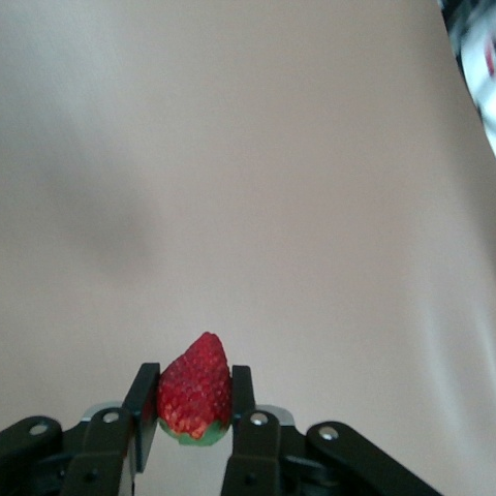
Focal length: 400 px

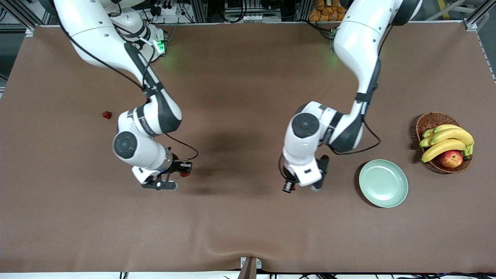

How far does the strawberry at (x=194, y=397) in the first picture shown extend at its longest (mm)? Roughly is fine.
37 millimetres
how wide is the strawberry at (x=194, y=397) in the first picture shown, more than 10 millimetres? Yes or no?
yes
